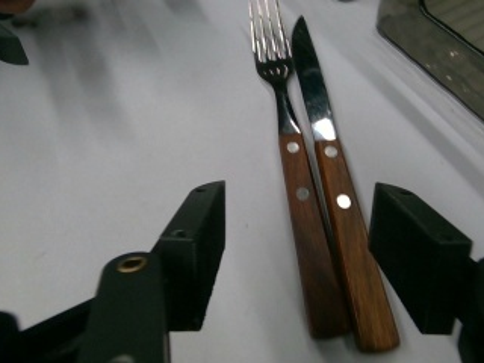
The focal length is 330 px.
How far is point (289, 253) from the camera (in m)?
0.150
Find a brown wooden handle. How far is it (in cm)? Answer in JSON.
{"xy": [325, 304], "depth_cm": 13.0}
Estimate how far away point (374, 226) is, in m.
0.095
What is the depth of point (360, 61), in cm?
20.1
